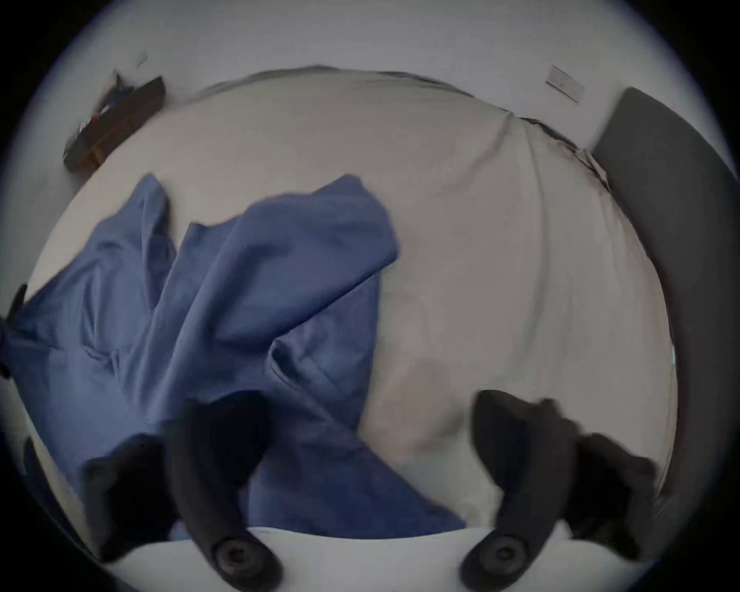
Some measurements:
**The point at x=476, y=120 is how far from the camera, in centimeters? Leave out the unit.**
31.5

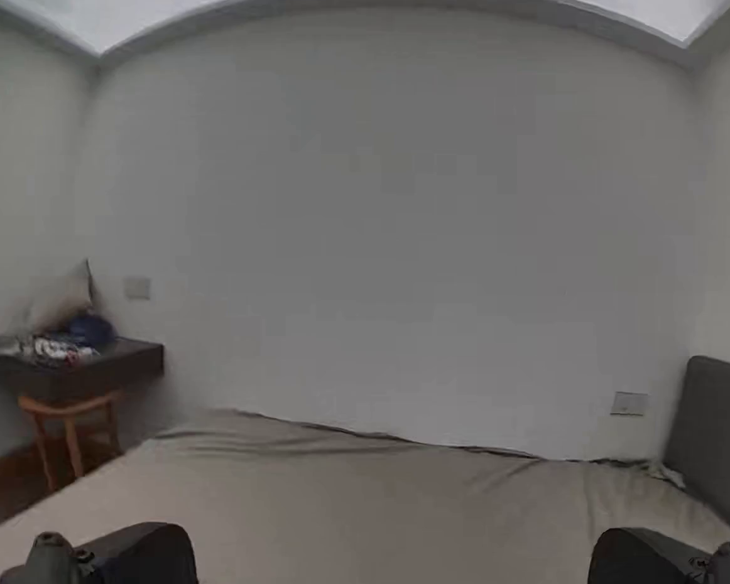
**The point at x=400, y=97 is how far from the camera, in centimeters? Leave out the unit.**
127.8

